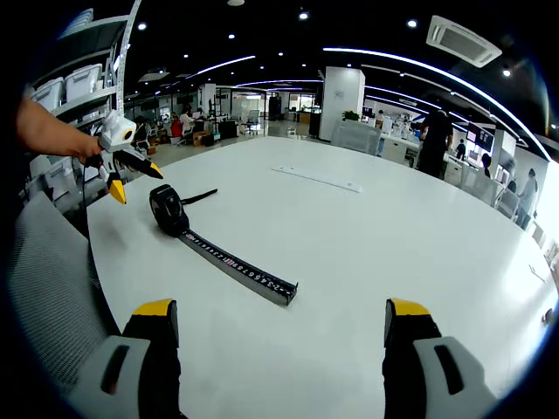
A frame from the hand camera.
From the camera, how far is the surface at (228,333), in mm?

170 millimeters.

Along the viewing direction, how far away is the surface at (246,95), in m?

5.162 meters.

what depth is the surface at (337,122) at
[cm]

154.7 centimeters.

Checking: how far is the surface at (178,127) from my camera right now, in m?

3.857 meters.

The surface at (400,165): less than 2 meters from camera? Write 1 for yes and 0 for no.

1

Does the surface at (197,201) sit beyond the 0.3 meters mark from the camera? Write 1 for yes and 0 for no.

1

